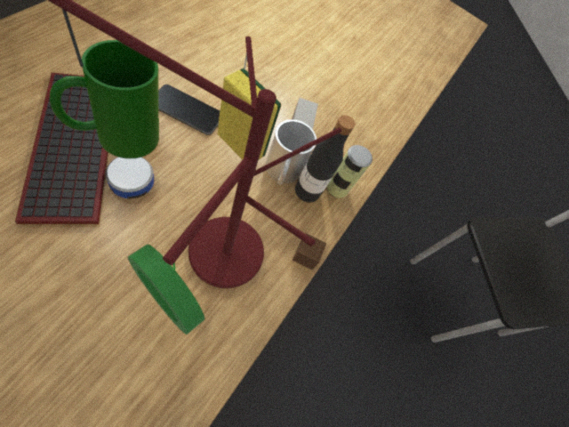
**Question:** How far apart, point to point, are the phone located at <188, 109> and the can located at <349, 171>? Measure in cm.
**Answer:** ~39.6 cm

**Question:** Camera-to-point at <411, 245> range? Measure in cm.
**Answer:** Around 188.1 cm.

**Question:** How far would I have to move to get from the block located at <309, 253> to the point at <507, 377> in a straight line? Measure in cm.
**Answer:** Close to 155.8 cm.

**Question:** Give the depth of the block located at <309, 253> relative to the camera. Measure in cm.
**Answer:** About 68.2 cm from the camera.

**Question:** How far away from the viewer does the point at <137, 77> sit? Measure in cm.
**Answer:** 41.0 cm.

**Question:** What distance separates the point at <69, 68> from the camera? Measure in cm.
**Answer:** It's roughly 80.3 cm from the lens.

